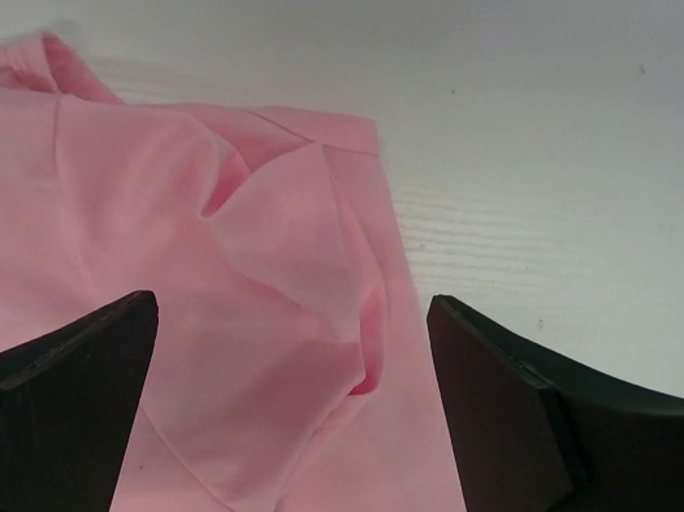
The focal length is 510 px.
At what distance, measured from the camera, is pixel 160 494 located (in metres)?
0.206

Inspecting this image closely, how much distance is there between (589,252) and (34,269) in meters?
0.241

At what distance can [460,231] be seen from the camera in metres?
0.227

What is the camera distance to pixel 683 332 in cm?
26.3

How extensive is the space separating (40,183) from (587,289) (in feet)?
0.791

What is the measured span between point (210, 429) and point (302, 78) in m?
0.149

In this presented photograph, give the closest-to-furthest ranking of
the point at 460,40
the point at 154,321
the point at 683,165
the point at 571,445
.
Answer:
1. the point at 571,445
2. the point at 154,321
3. the point at 460,40
4. the point at 683,165

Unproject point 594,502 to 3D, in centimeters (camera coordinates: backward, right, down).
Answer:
(-6.8, 3.3, 3.2)

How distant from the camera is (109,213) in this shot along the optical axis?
190 mm

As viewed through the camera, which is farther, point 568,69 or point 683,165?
point 683,165

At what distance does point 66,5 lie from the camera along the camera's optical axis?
17.9 centimetres

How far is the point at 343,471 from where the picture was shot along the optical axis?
0.225 meters

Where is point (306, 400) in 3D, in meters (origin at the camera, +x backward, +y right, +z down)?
(-0.217, -0.015, 0.062)

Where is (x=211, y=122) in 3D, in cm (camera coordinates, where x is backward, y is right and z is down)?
(-19.5, -5.1, -5.2)

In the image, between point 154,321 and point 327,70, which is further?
point 327,70

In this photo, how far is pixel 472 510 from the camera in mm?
113

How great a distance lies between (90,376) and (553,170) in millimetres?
209

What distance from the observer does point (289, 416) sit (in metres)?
0.216

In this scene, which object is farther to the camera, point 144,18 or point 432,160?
point 432,160

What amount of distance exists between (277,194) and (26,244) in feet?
0.320

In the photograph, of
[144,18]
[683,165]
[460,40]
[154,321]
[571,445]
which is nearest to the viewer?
[571,445]

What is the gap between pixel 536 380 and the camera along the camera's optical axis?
8.6 centimetres

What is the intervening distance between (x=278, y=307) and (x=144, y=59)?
110mm
